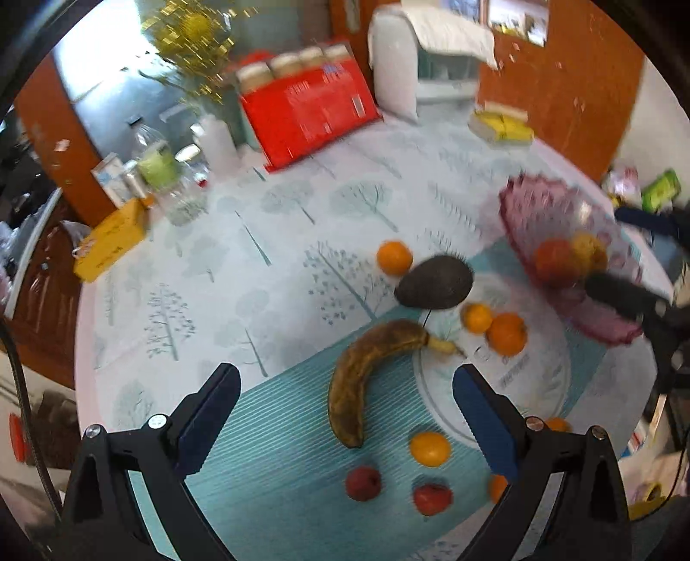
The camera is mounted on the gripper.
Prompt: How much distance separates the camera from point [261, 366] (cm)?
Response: 25.8

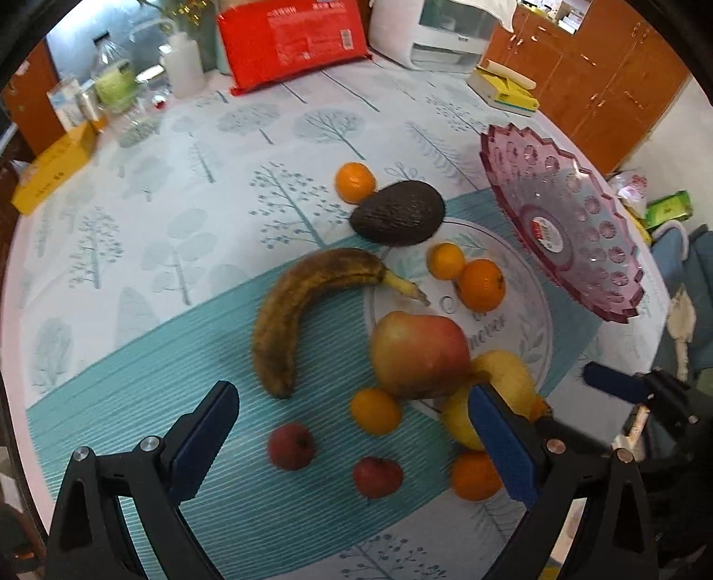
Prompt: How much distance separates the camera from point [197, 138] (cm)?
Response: 29.3

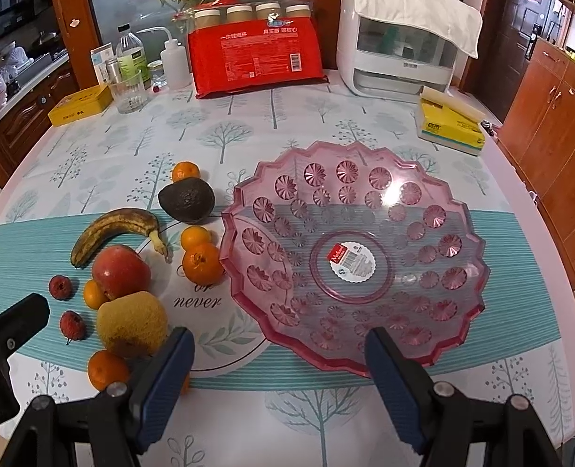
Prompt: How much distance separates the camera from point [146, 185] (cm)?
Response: 39.6

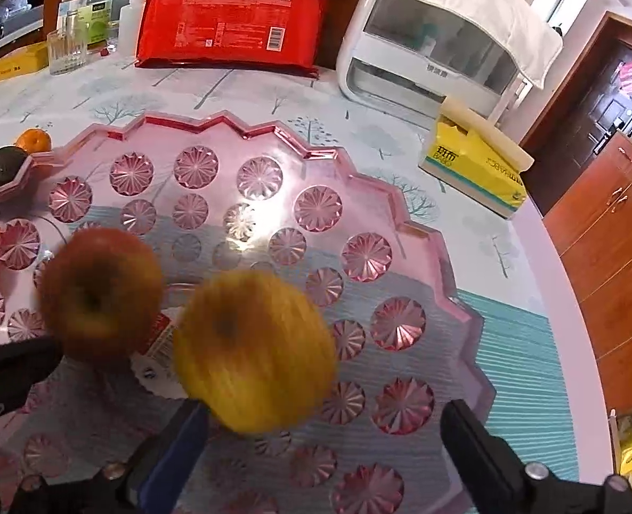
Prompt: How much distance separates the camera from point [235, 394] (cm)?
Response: 10.4

